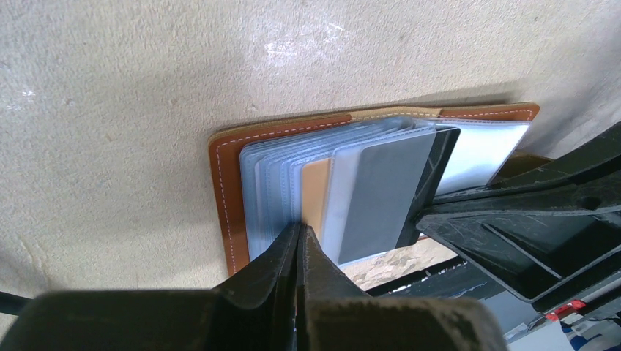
(1) Could you estimate how far the surface at (1,199) is from the camera, in m?
Solution: 0.101 m
(2) I'd like the distance from the camera to the surface at (545,169). (Unit: m)
Solution: 0.173 m
(3) Looking at this photo, what's the depth of the surface at (572,105), in m?
Solution: 0.192 m
(4) What's the camera depth reading for the surface at (271,193), in m?
Solution: 0.127 m
(5) For the surface at (411,296) and the surface at (473,169), whose distance to the camera is larger?
Solution: the surface at (411,296)
(6) Give the depth of the surface at (606,99) relative to the camera. (Unit: m)
Solution: 0.202 m
(7) Work out how far the surface at (545,169) is from the surface at (572,105). (Unit: m)
Solution: 0.054 m
